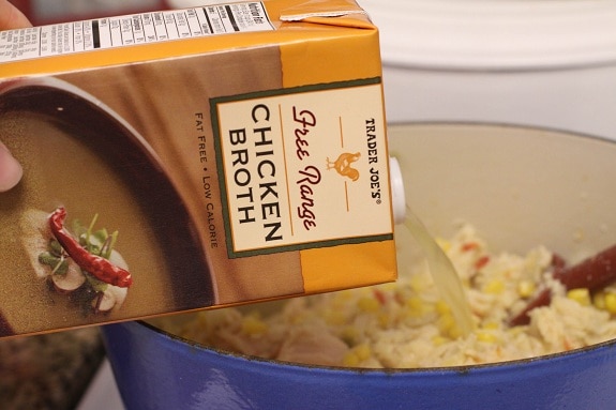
The longest visible dimension of the white plastic cap is one inch.
